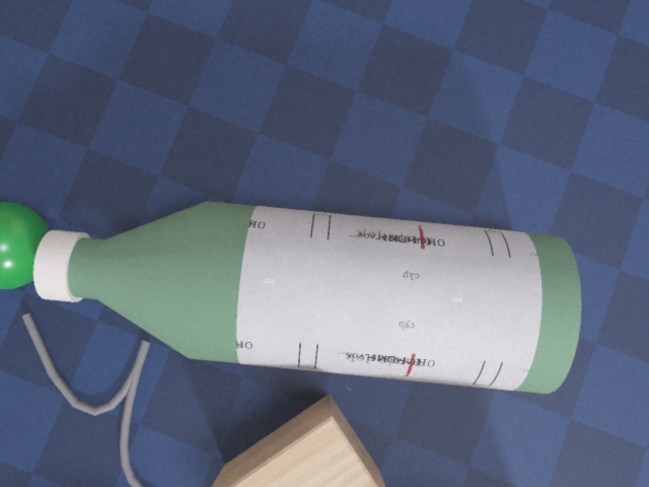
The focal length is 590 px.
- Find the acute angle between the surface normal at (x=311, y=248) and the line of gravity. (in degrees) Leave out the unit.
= 28
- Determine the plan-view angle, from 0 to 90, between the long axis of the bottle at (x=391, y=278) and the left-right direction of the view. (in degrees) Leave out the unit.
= 6
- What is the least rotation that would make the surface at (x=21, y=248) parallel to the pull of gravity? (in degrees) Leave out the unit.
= 42
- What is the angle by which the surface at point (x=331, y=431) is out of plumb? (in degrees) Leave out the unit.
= 89
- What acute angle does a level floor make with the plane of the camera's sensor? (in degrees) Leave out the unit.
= 6
